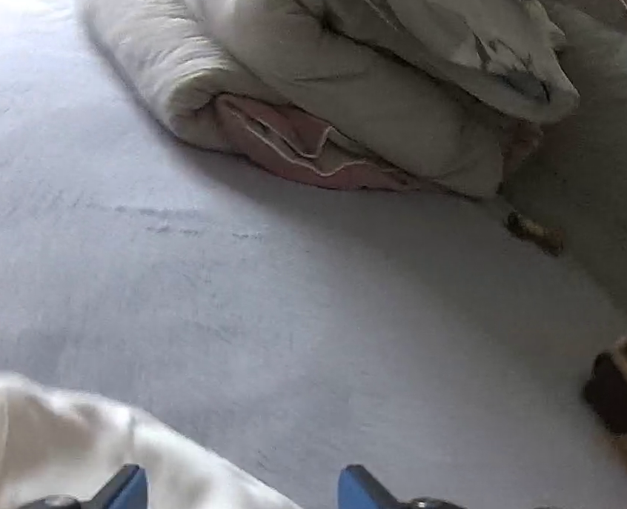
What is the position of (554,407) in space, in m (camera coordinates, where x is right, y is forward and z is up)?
(0.188, 0.384, -0.109)

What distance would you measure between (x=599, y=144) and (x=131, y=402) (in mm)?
692

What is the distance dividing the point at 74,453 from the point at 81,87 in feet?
1.515

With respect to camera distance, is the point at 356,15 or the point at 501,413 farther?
the point at 356,15

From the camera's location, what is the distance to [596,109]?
69.3 cm

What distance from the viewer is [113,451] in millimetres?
200

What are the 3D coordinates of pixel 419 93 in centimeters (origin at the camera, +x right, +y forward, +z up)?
(11.4, 56.2, 17.1)

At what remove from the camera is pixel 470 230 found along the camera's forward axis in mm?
614

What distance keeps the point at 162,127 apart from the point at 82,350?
0.317 m

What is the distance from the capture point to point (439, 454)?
0.294m

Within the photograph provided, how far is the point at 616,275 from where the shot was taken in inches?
25.08

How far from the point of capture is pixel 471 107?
0.638m

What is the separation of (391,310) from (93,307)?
212mm

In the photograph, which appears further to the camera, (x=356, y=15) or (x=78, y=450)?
(x=356, y=15)

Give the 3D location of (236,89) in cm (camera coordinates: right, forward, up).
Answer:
(-6.7, 48.7, 15.2)

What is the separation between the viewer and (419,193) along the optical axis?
646 millimetres

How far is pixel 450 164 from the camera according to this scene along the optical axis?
650 millimetres

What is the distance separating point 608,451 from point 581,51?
594mm

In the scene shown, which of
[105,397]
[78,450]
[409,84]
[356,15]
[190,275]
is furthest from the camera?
[409,84]

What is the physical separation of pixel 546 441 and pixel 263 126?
365mm

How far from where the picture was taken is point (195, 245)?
0.367m

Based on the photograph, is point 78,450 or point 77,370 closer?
point 78,450

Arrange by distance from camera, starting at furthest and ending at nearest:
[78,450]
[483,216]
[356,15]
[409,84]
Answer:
[483,216]
[409,84]
[356,15]
[78,450]
